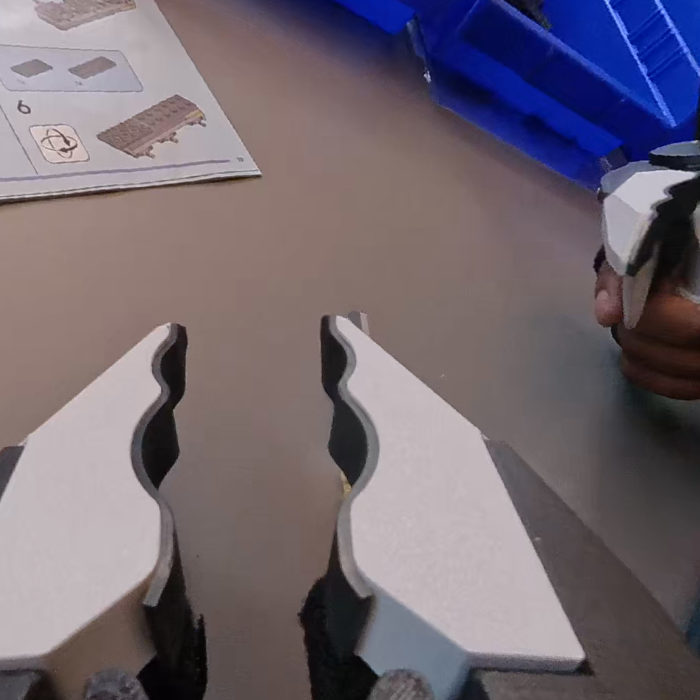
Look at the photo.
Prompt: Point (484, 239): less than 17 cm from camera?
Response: No

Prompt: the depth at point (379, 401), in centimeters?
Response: 11

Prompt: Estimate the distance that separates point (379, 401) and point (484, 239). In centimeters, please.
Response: 25

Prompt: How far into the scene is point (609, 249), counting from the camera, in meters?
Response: 0.24

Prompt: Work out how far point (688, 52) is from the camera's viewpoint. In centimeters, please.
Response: 48

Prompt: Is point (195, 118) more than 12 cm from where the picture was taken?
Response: Yes

